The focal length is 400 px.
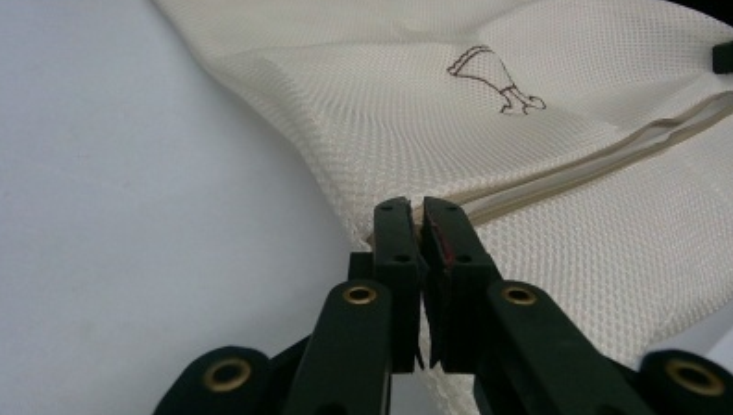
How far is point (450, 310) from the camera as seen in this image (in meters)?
0.078

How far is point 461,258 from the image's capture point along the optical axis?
8.1cm

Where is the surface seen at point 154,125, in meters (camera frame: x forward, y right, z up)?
(0.244, -0.127, 0.050)

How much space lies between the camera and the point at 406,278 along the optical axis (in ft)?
0.260

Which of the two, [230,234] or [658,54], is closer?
[230,234]

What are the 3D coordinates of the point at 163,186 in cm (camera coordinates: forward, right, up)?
(21.7, -10.8, 1.1)

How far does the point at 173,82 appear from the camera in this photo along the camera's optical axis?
270mm

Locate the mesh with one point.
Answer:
(559, 99)

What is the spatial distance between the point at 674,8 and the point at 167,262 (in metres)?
0.443

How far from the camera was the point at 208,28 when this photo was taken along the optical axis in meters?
0.313

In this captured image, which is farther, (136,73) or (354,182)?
(136,73)

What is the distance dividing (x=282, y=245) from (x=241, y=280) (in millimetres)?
27

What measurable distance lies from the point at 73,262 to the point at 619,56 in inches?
16.06

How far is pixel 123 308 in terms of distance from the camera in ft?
0.570

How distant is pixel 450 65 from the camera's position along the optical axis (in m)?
0.296

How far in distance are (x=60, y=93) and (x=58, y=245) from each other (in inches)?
4.54

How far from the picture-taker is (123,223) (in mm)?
200

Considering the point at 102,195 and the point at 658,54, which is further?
the point at 658,54
